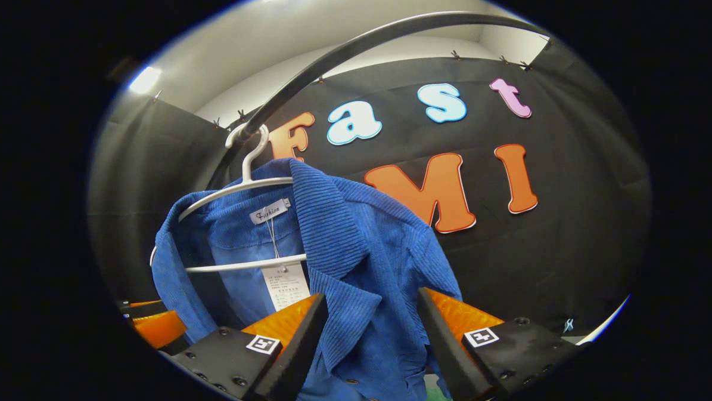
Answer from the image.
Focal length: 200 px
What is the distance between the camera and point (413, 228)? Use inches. Roughly 8.9 in.
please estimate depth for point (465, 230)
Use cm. Roughly 60.8 cm.
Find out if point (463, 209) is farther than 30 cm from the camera Yes.
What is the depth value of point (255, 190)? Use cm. Roughly 22.0 cm.
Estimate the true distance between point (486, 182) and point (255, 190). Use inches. Roughly 28.6 in.
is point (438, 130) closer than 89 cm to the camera Yes.
